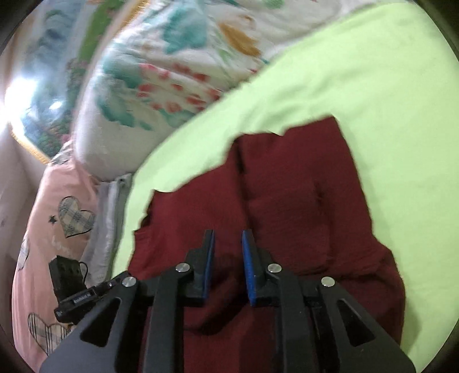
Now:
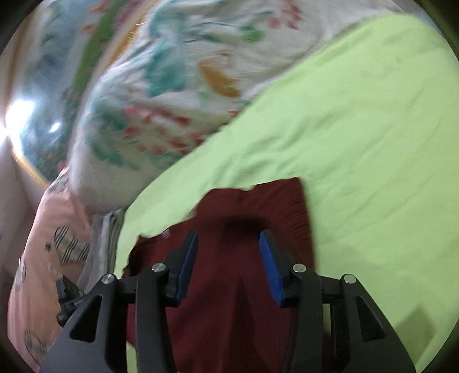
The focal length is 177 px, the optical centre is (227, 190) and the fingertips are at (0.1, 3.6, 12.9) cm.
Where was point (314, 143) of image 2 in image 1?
[341, 92]
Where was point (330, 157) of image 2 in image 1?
[358, 103]
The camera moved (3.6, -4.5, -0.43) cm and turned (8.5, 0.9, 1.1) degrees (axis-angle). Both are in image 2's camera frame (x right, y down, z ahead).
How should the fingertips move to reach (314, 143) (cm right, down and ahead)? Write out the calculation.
Same point in image 1: (341, 92)
Lens distortion: too large to triangulate
Depth: about 18.7 cm
Right of the camera: about 10.4 cm
Down from the camera: about -5.6 cm
From the fingertips = (right, down, depth) - fingertips = (10.4, -5.6, 18.7) - (0.1, 3.6, 12.9) = (10.3, -9.2, 5.8) cm
Between the fingers? no
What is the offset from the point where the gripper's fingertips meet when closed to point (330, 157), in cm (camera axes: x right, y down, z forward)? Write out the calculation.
Same point in image 1: (358, 103)
Lens distortion: too large to triangulate
Depth: about 16.2 cm
Right of the camera: about 10.9 cm
Down from the camera: about -3.5 cm
From the fingertips = (right, down, depth) - fingertips = (10.9, -3.5, 16.2) - (0.1, 3.6, 12.9) = (10.8, -7.1, 3.3) cm
Between the fingers? no
